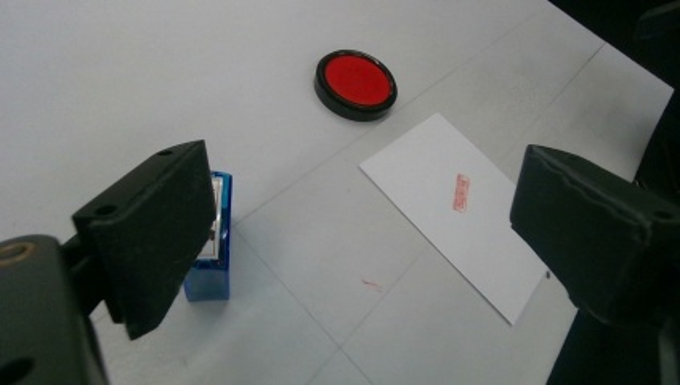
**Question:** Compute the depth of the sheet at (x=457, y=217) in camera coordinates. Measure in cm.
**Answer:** Depth: 25.7 cm.

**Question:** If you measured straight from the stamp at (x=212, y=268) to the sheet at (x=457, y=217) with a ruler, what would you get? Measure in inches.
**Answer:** Roughly 7.0 in.

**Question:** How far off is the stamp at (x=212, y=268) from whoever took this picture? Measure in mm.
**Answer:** It's about 149 mm away.

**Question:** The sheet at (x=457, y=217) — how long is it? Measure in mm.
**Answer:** 147 mm or so.

